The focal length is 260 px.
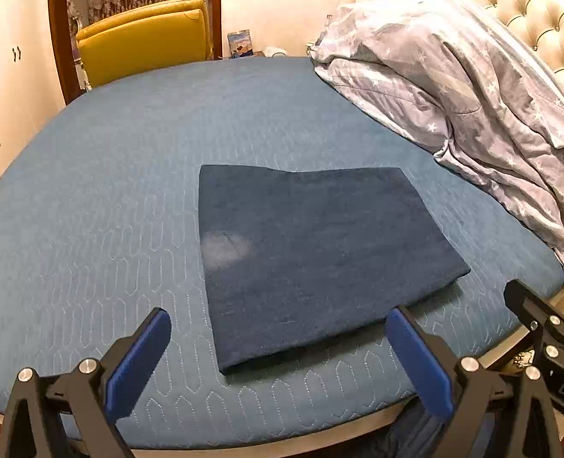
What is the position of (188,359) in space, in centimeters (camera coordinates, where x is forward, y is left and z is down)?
(21.9, 9.0, 12.5)

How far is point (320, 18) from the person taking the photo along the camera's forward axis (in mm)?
1716

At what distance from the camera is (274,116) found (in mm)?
650

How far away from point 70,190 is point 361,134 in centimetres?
66.7

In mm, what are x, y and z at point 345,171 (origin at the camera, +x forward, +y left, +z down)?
(413, -103, -94)

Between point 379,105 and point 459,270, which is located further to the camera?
point 379,105

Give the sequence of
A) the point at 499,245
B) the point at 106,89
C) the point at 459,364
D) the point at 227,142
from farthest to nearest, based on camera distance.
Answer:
the point at 106,89 → the point at 227,142 → the point at 499,245 → the point at 459,364

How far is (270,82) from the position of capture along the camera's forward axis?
0.940 m

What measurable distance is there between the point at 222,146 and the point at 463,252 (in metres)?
0.483

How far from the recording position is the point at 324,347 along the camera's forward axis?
0.240 meters

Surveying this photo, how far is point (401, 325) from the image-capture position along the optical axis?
0.098 m

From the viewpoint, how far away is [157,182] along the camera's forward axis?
0.412 m

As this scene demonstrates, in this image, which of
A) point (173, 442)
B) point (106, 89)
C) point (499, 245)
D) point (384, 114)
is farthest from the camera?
point (106, 89)

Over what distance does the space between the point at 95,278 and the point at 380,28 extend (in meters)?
0.934

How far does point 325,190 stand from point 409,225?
131mm

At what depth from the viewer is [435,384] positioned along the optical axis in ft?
0.212

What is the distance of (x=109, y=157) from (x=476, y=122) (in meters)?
0.828

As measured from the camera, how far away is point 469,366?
61 mm

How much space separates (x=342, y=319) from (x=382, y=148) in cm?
46.2

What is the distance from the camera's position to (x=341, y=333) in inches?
9.87

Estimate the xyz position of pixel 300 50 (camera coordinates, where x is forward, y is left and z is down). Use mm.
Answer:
(1938, -165, -1569)

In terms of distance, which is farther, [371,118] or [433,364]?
[371,118]

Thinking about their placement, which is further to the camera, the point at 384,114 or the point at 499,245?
the point at 384,114
